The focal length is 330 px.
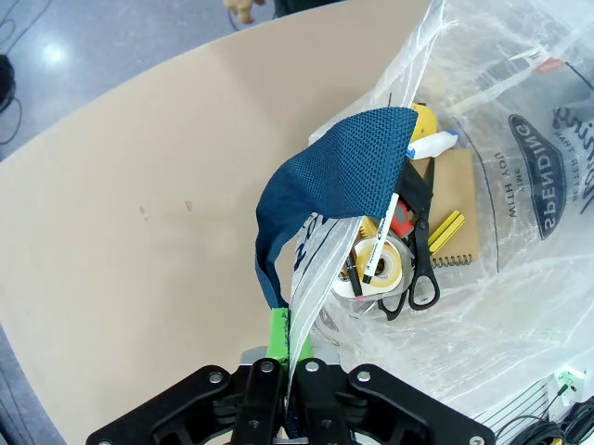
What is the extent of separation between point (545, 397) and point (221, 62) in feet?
2.449

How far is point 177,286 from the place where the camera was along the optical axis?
38.8cm

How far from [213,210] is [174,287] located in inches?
4.16

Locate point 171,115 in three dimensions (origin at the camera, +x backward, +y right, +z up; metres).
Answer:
(-0.382, -0.167, 0.159)

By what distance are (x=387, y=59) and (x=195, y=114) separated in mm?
266

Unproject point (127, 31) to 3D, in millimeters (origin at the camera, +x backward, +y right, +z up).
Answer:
(-1121, -769, 912)

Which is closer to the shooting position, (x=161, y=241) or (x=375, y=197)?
(x=375, y=197)

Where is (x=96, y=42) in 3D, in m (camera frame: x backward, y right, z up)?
(-1.105, -0.922, 0.886)

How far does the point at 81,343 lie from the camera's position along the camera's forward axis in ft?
1.230

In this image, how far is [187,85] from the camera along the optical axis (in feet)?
1.254

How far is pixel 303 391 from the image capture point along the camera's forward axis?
91 millimetres

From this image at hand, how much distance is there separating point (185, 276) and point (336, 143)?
0.331 meters

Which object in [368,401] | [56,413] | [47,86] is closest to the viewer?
[368,401]

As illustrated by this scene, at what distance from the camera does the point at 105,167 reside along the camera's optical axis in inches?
14.77

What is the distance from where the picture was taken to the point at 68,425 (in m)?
0.370

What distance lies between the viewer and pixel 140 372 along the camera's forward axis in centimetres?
38.4

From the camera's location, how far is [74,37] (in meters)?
1.088

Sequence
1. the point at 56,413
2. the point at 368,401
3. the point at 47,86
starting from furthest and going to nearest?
the point at 47,86 > the point at 56,413 > the point at 368,401

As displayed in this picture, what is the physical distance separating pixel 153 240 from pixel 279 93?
241 millimetres

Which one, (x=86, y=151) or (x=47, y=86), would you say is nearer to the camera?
(x=86, y=151)

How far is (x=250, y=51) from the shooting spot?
38.8 cm

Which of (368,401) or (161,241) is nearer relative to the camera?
(368,401)

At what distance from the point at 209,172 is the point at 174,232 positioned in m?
0.084
